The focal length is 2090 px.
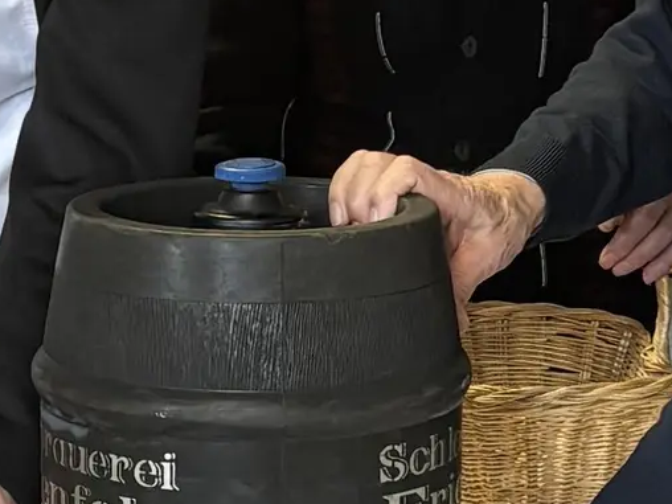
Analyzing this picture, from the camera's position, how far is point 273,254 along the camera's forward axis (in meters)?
1.15

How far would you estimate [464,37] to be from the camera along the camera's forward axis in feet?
7.82

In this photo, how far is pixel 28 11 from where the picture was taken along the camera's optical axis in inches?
65.7

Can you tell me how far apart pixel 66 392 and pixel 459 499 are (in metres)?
0.26

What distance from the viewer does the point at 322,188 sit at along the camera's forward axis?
4.56 ft

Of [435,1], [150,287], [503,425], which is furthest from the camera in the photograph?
[435,1]

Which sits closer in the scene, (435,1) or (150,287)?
(150,287)

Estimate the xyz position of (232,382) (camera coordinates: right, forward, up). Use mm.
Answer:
(-57, 1161, -72)

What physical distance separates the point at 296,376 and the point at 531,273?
4.30 ft

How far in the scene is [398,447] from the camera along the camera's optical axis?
1.20 meters

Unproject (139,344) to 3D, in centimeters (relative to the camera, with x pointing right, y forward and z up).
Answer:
(-11, 117, -5)

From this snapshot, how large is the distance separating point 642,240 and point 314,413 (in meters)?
0.97

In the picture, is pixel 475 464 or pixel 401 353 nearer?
pixel 401 353

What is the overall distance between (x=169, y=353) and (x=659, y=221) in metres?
1.01

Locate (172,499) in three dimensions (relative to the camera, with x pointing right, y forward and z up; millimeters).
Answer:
(-92, 1187, -139)

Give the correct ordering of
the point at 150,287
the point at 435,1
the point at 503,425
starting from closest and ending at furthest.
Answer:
the point at 150,287 → the point at 503,425 → the point at 435,1

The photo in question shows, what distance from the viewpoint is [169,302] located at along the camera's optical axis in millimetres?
1161

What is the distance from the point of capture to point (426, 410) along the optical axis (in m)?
1.21

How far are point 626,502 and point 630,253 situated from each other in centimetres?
75

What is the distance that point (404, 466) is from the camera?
1.21 meters

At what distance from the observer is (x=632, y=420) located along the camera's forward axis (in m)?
1.60

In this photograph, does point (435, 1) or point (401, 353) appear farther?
point (435, 1)

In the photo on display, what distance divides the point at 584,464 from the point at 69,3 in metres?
0.53
